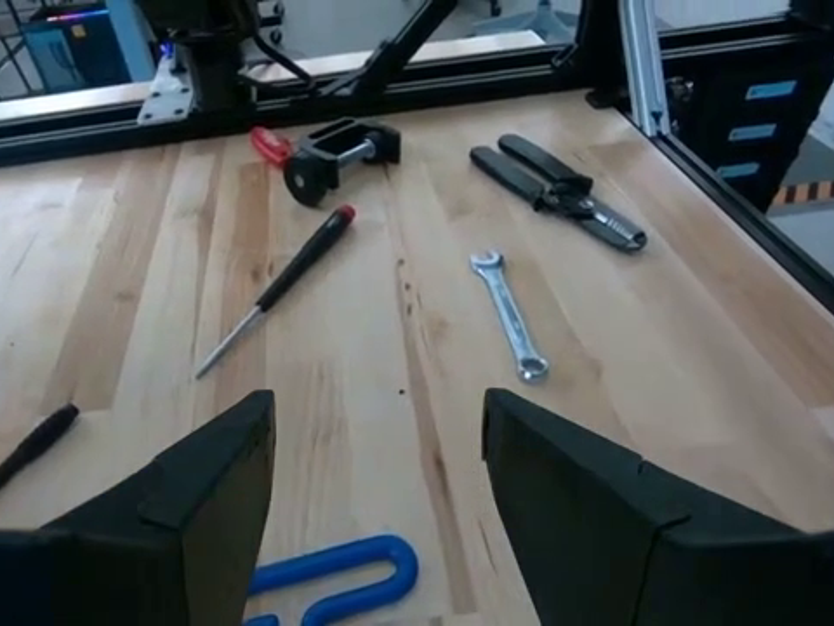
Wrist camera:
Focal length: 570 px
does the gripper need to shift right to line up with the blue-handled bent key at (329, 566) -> no
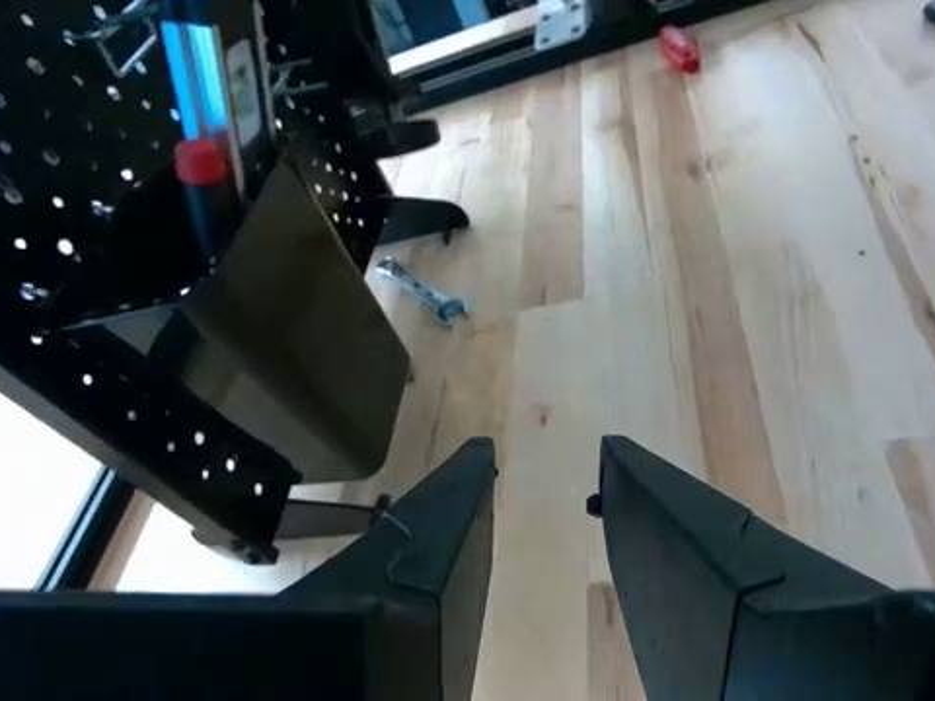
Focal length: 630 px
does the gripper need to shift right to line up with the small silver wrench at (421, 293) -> no
